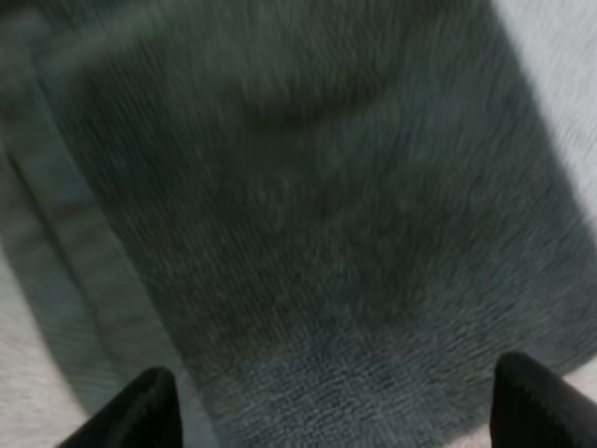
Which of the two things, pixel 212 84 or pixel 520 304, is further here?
pixel 520 304

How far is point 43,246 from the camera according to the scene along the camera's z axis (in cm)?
16.1

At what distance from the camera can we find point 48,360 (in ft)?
0.551

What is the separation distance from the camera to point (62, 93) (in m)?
0.154

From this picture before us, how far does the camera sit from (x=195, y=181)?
162 mm

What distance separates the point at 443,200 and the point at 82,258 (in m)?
0.106

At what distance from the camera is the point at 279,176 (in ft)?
0.536

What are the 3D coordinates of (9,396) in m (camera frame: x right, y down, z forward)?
(-0.089, 0.048, 0.169)

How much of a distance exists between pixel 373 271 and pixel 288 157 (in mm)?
43

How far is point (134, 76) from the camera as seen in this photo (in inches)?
6.10

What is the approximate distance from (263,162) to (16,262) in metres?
0.075

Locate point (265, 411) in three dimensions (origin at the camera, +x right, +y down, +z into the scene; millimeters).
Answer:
(-14, 55, 177)

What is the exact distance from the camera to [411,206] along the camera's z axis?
0.169 meters

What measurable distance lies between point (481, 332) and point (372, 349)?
0.114ft

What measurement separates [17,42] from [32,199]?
42 mm

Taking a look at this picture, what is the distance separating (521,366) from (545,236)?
0.322 ft

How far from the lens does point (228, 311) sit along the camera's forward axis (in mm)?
170

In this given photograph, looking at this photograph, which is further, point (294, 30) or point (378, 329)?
point (378, 329)

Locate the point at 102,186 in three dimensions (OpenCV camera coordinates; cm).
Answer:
(-5.8, -1.3, 16.0)

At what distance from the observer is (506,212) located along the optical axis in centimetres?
17.3
